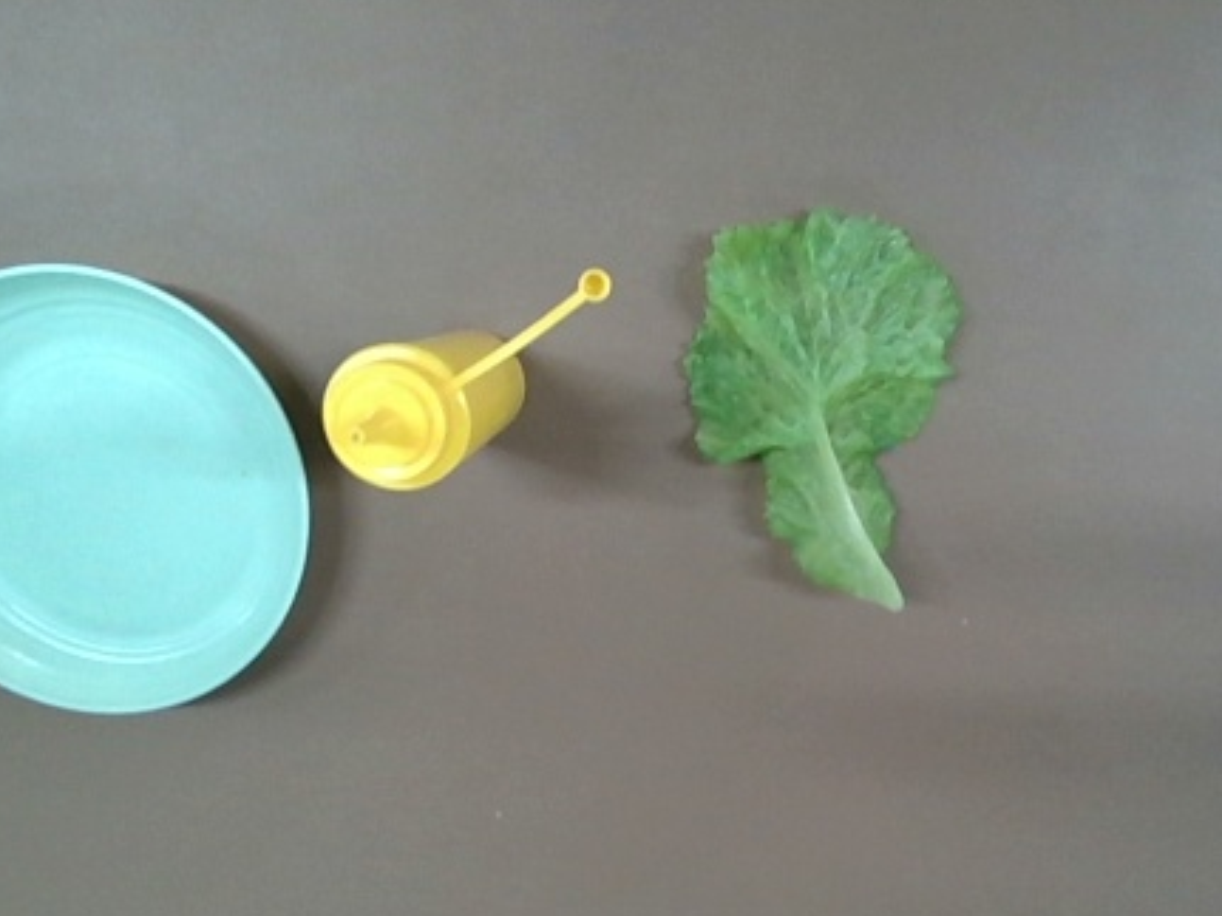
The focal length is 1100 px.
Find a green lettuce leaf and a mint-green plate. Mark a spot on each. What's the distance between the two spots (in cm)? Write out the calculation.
Green lettuce leaf: at (815, 364), depth ~ 46.4 cm
Mint-green plate: at (83, 483), depth ~ 49.1 cm
Gap across the image ~ 33.0 cm
Depth gap = 49.1 - 46.4 = 2.7 cm
Straight-line distance = sqrt(gap across the image**2 + depth gap**2) = sqrt(33.0**2 + 2.7**2) = 33.1 cm
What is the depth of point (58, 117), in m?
0.461
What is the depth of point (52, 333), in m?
0.472
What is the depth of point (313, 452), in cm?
49.4
